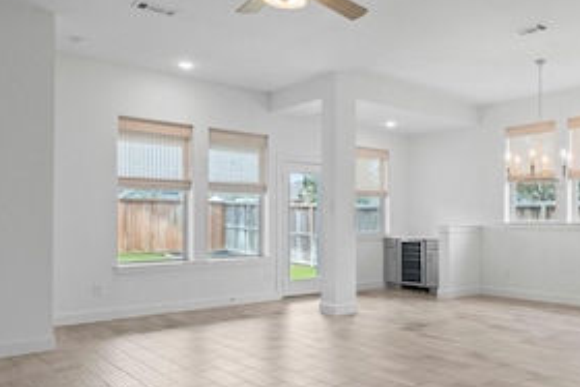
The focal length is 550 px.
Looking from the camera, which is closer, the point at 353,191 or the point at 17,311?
the point at 17,311

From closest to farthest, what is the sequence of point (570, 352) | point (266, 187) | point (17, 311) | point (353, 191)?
point (570, 352) → point (17, 311) → point (353, 191) → point (266, 187)

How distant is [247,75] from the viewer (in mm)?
7221

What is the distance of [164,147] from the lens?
291 inches

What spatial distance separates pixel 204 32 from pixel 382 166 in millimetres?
4427

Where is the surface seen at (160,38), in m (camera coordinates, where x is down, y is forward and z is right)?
(-1.50, 6.02, -1.16)

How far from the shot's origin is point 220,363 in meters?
4.56

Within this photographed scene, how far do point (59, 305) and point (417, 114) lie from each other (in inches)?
191

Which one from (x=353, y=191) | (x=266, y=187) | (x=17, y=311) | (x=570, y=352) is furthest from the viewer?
(x=266, y=187)

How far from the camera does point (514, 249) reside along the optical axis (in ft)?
24.9

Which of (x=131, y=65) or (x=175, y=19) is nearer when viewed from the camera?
(x=175, y=19)

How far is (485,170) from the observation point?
810 centimetres

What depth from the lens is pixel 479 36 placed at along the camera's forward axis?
5.20 m

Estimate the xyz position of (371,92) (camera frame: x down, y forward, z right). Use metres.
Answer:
(-1.25, 6.92, 1.08)

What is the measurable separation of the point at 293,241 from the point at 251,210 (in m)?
0.83

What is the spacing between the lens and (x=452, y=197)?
866 cm

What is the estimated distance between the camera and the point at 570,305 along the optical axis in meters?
6.67

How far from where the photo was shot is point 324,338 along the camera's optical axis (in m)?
5.30

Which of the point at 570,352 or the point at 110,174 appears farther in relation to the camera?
the point at 110,174

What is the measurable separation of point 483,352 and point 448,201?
15.1 ft

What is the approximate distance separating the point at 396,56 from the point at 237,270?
356cm

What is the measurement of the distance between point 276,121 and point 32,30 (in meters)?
3.37

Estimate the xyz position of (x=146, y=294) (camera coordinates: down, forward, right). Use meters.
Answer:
(1.23, 7.11, -1.59)
